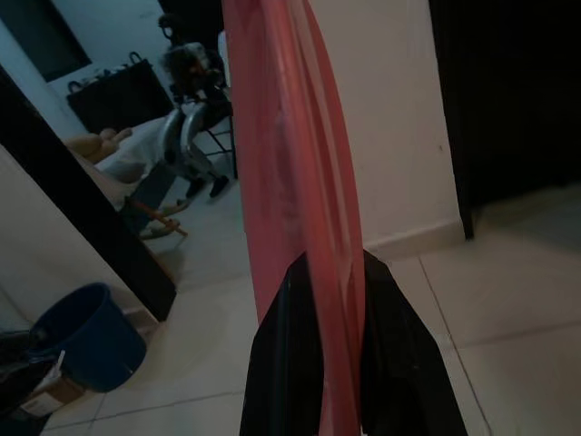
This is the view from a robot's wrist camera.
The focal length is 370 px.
From the viewpoint, the surface at (381, 17) is farther than the surface at (254, 364) by approximately 77.9 centimeters.
Along the camera's viewing axis, the surface at (429, 24) is 85.2 centimeters out.
In this photo, of the surface at (332, 314) and the surface at (407, 54), the one closer to the camera is the surface at (332, 314).
The distance from the camera to the surface at (472, 364) comes out to 85.5 centimeters.
Seen from the camera, the surface at (519, 421) lies at a depth of 77.3 centimeters.
A straight line from the surface at (519, 421) to the surface at (381, 17) would be 92.4 centimeters long.
